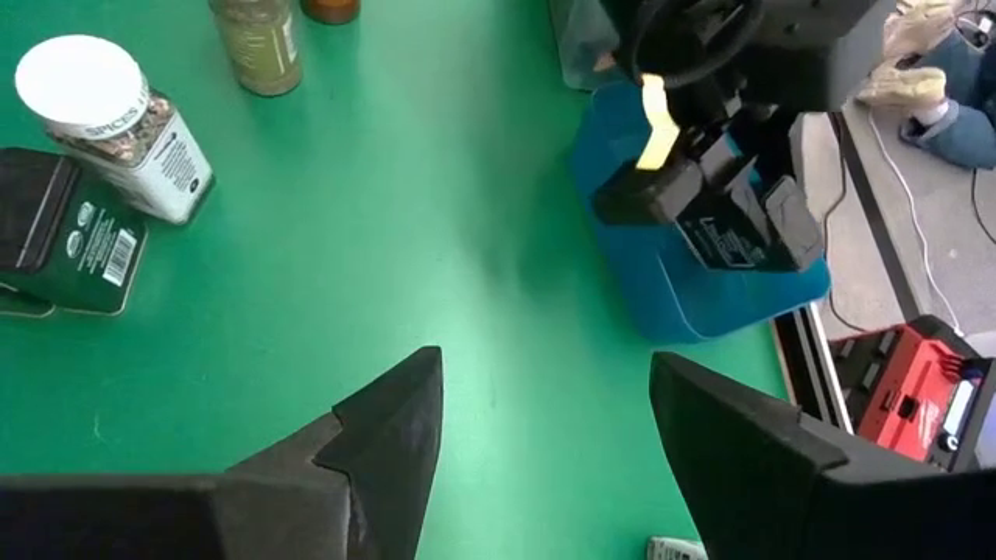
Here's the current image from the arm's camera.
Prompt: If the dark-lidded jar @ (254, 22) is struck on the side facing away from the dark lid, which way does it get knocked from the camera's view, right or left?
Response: Left.

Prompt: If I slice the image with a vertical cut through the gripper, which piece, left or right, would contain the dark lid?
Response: Left.

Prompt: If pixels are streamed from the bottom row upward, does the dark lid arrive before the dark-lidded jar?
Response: Yes.

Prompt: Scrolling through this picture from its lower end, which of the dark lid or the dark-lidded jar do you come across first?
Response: The dark lid.

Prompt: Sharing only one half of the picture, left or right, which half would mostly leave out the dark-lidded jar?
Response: Right.

